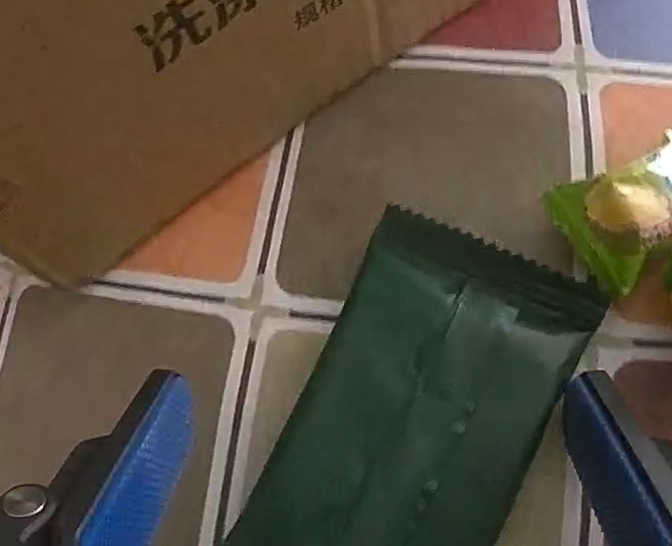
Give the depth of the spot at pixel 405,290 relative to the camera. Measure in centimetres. 12.8
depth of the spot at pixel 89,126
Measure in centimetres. 11.1
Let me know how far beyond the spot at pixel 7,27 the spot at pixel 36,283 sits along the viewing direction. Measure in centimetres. 7.5
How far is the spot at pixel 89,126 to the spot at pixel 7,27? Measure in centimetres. 3.0
